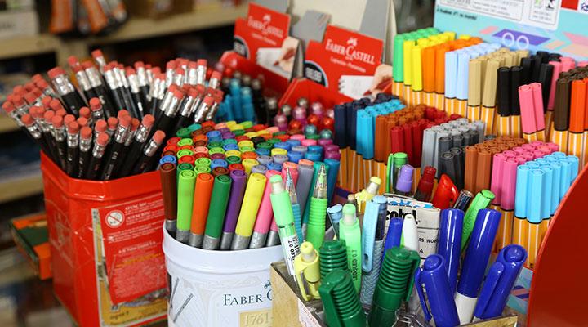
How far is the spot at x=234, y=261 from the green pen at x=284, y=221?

Roughly 7.5 centimeters.

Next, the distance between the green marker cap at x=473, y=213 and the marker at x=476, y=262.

4.5 centimeters

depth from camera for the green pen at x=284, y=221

Close to 80.6 centimeters.

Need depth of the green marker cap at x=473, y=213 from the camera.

Depth: 81.4 centimeters.

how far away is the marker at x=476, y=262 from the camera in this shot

Approximately 78.4 centimeters.

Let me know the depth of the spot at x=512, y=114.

Maybe 93.3 centimeters.

